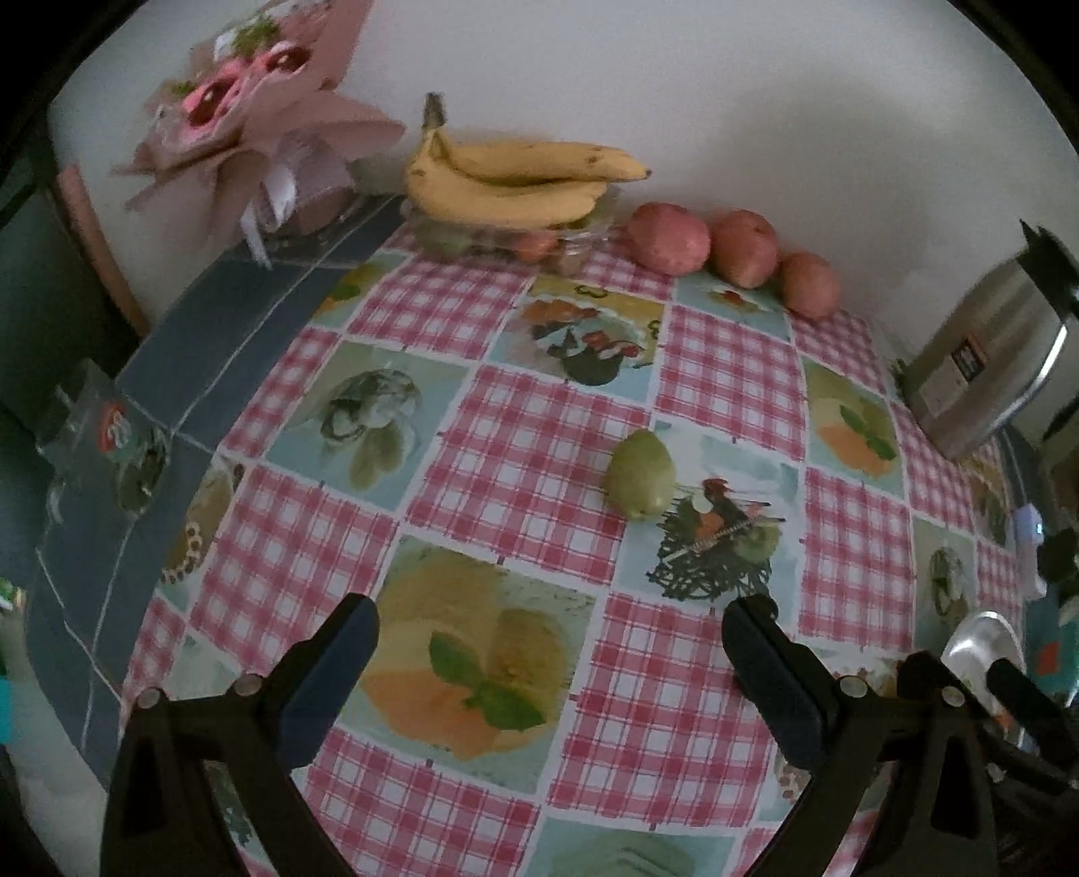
Tell me how wide the green fruit seen at (638,482) is.
=> 0.042 meters.
What is the distance between the camera and the green fruit seen at (638,482)?
=> 0.214 meters.
